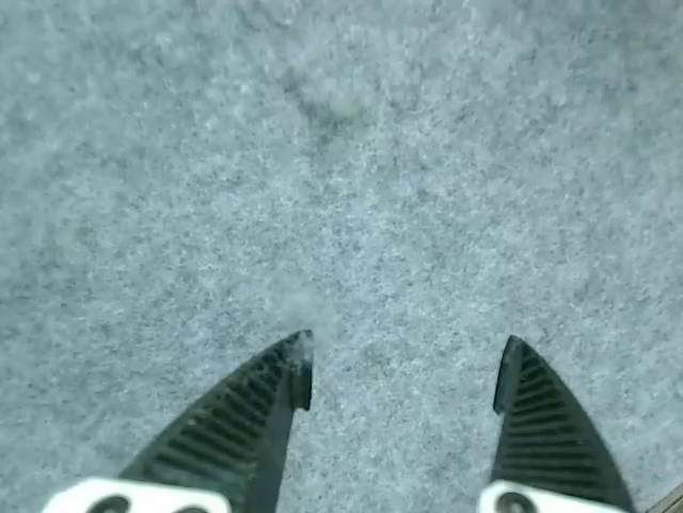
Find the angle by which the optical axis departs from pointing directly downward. Approximately 12°.
